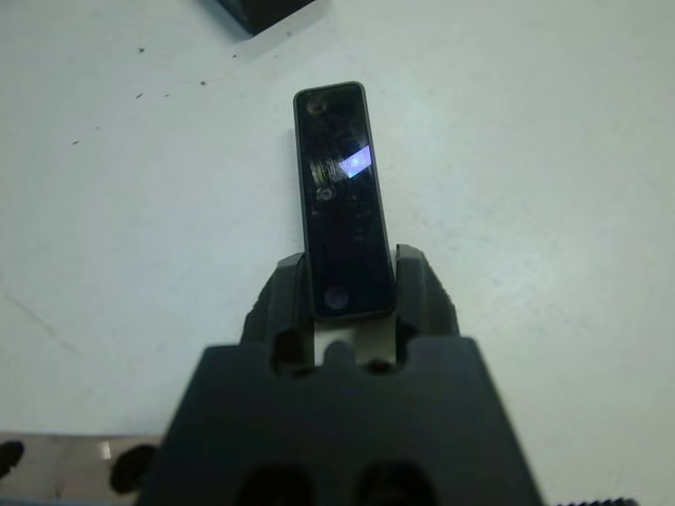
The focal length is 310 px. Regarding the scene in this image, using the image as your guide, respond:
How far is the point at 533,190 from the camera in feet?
0.41

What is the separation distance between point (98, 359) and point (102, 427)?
0.91 inches

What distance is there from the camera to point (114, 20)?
15.6cm

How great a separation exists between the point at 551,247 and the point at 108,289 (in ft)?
0.55

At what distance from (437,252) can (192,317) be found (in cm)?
9.4

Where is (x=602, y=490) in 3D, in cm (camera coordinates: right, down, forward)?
(8.1, 7.1, 9.7)

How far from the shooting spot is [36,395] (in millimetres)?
109

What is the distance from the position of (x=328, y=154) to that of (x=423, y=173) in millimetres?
42

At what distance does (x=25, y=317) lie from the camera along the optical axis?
0.12 m

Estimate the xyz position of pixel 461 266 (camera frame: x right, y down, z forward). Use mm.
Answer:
(43, -2, 119)

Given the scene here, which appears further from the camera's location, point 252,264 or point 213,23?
point 213,23

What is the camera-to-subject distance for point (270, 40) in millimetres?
148

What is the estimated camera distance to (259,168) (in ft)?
0.43

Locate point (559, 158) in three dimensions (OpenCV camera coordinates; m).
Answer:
(0.087, -0.046, 0.128)

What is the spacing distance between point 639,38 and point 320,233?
18.6cm

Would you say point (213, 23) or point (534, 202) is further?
point (213, 23)

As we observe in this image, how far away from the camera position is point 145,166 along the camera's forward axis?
13.0 cm

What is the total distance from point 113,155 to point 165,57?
0.181 feet

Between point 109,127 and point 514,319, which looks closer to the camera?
point 514,319

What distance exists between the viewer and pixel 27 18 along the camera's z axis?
0.536 ft

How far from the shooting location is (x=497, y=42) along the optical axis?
14.5 cm
